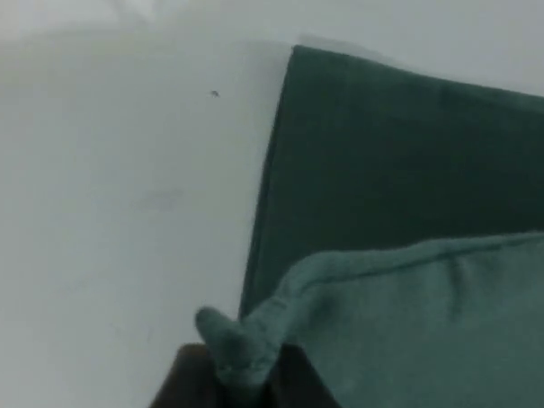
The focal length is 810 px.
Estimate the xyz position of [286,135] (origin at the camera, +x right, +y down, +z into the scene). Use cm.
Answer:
(0.6, -2.9, 33.8)

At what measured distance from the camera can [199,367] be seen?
10.6 cm

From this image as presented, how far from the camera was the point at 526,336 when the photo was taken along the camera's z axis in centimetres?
31.5

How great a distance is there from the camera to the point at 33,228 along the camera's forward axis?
13.52 inches

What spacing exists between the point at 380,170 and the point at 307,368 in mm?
235

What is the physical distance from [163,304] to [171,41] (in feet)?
0.36

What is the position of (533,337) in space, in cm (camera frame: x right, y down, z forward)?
(9.9, 5.1, 31.5)

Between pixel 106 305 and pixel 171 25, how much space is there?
4.80 inches

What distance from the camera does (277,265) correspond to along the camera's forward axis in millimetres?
335

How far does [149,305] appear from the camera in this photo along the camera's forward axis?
341mm

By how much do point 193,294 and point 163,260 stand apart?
0.02m

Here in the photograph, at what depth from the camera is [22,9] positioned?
31.4 centimetres

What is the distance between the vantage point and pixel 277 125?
340 millimetres

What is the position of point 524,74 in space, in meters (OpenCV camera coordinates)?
(0.102, -0.052, 0.335)

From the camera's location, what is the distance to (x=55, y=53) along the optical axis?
1.127 ft

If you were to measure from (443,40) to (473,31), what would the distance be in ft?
0.04

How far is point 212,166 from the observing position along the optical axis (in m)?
0.34

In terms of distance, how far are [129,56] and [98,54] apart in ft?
0.04
